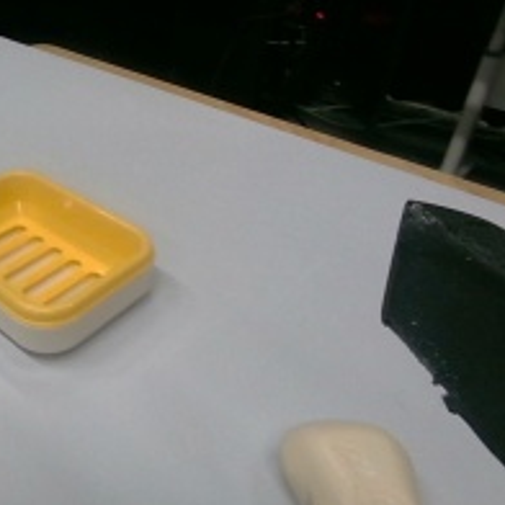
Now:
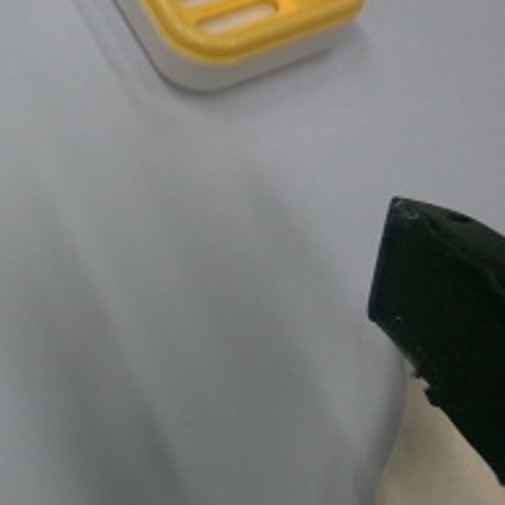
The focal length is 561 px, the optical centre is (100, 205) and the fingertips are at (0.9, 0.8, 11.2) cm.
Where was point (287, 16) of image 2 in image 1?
[106, 275]
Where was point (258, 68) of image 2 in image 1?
[100, 319]
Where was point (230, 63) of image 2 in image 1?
[75, 319]
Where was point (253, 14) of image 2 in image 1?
[83, 285]
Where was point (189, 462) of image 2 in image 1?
out of view
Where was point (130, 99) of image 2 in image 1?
[8, 378]
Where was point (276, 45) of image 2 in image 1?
[106, 296]
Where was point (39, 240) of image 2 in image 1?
out of view
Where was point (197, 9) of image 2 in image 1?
[41, 295]
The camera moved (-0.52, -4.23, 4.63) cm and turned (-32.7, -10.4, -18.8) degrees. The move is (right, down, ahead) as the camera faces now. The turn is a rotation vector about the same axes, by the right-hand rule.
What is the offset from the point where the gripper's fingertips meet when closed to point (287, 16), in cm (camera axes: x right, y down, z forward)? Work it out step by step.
In image 1: (106, 275)
Lens distortion: small
With the camera's turn undone = (106, 275) rotated by (32.7, 10.4, 18.8) degrees = (248, -43)
Shift in y = -43 - 16 = -59 px
Pixels from centre = -43 - 205 = -248 px
Depth = (focal length * move down - pixels from centre * move ahead) / shift = (561 * (-4.23) - (-248) * 4.63) / (-59) = (-2373.03 - (-1148.24)) / (-59) = -1224.79 / (-59) = 20.8 cm
Right of the camera = (x - centre x) * depth / focal length = (287 - 100) * 20.8 / 561 = 6.9 cm
Down from the camera = (y - centre y) * depth / focal length = (16 - 205) * 20.8 / 561 = -7.0 cm
From the fingertips = (right, down, depth) - fingertips = (6.9, -7.0, 20.8) - (0.9, 0.8, 11.2) = (6.0, -7.8, 9.6) cm
Between the fingers? no
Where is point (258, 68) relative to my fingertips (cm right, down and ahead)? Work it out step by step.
In image 1: (100, 319)
Lens distortion: small
With the camera's turn undone = (100, 319) rotated by (32.7, 10.4, 18.8) degrees = (223, 3)
Shift in y = 3 - 68 = -65 px
Pixels from centre = 3 - 205 = -202 px
Depth = (focal length * move down - pixels from centre * move ahead) / shift = (561 * (-4.23) - (-202) * 4.63) / (-65) = (-2373.03 - (-935.26)) / (-65) = -1437.77 / (-65) = 22.1 cm
Right of the camera = (x - centre x) * depth / focal length = (258 - 100) * 22.1 / 561 = 6.2 cm
Down from the camera = (y - centre y) * depth / focal length = (68 - 205) * 22.1 / 561 = -5.4 cm
From the fingertips = (right, down, depth) - fingertips = (6.2, -5.4, 22.1) - (0.9, 0.8, 11.2) = (5.3, -6.2, 10.9) cm
Between the fingers? no
